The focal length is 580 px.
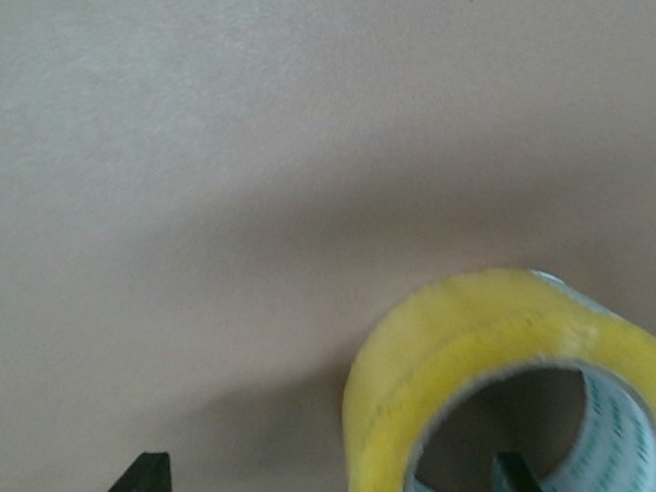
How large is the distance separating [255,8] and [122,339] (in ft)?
0.379

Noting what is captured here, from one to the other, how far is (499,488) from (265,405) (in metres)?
0.091

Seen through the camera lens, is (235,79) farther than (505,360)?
Yes

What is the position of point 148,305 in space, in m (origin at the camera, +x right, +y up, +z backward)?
(-0.059, -0.020, -0.195)

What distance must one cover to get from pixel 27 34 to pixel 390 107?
4.40 inches

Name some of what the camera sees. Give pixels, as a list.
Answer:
- tape (528, 445)

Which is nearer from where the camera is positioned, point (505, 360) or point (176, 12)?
point (505, 360)

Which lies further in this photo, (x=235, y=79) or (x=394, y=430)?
(x=235, y=79)

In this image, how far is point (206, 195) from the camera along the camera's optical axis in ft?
0.620

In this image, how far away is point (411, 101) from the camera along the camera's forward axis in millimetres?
186

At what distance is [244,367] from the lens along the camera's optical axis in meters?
0.200

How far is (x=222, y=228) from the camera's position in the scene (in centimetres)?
19.1

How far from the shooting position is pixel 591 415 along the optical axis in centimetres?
20.3

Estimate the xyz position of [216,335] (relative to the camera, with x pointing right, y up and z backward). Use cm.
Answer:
(-3.7, -3.0, -19.8)

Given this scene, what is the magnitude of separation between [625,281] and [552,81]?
0.076 metres

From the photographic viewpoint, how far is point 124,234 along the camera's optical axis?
190 millimetres

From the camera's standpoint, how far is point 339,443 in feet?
0.679

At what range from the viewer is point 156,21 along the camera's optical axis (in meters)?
0.179
